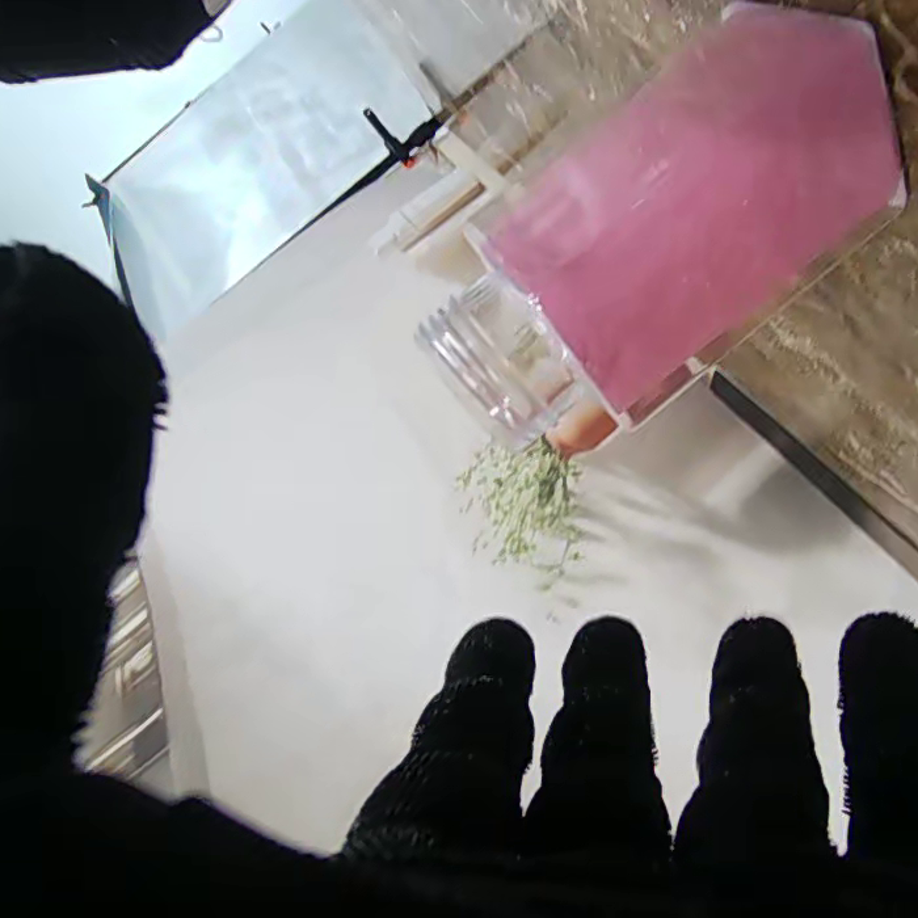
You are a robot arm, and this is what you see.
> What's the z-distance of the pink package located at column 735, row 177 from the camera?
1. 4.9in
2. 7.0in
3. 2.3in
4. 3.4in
2.
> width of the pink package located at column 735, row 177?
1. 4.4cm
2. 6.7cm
2.
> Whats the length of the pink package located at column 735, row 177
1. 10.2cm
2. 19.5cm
1.
